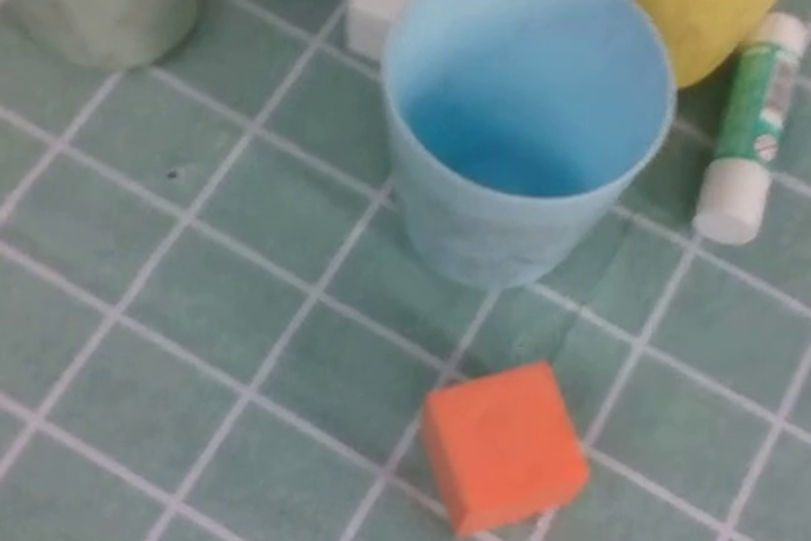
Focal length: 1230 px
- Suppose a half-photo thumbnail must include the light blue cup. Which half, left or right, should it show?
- Right
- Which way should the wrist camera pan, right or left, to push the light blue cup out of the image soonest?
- Left
